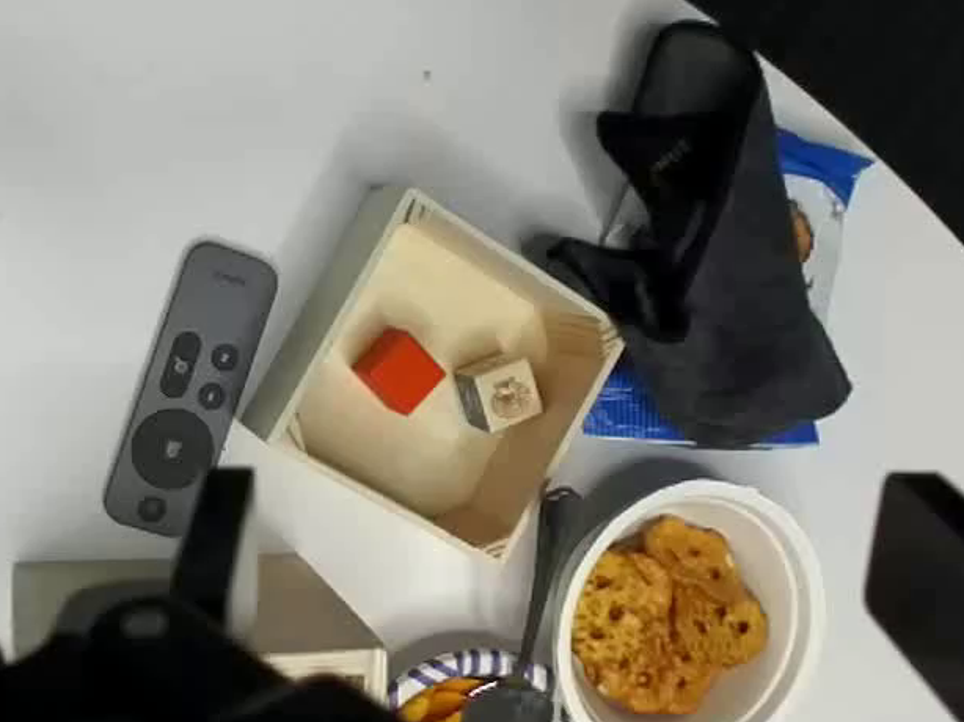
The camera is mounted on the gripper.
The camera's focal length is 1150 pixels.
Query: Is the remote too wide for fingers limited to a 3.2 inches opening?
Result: No
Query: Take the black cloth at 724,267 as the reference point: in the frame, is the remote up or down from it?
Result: down
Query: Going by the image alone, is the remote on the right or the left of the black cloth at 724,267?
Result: left
